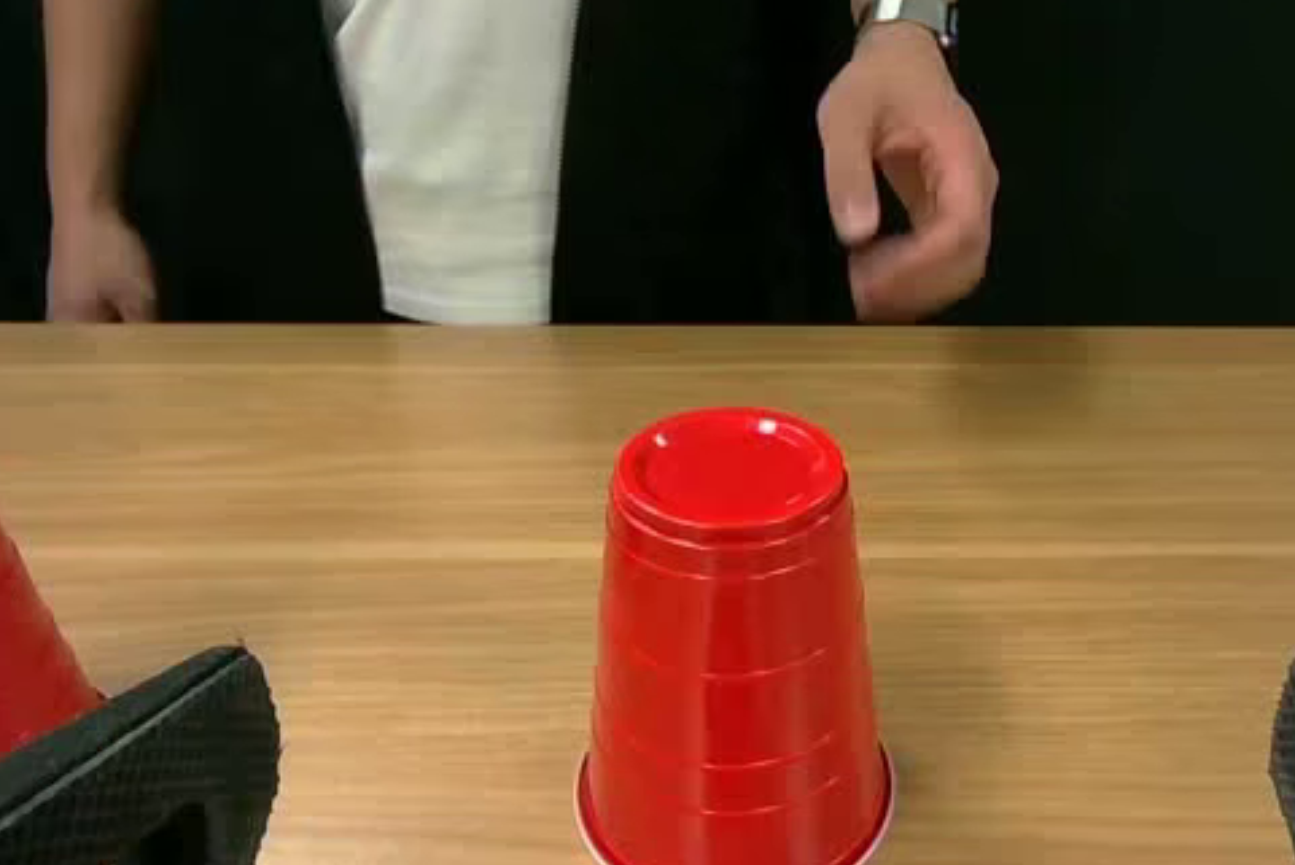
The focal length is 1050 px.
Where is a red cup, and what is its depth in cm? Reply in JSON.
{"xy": [736, 785], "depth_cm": 27.3}
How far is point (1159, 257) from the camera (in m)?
0.864
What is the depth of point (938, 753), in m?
0.332
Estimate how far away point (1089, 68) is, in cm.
78.9
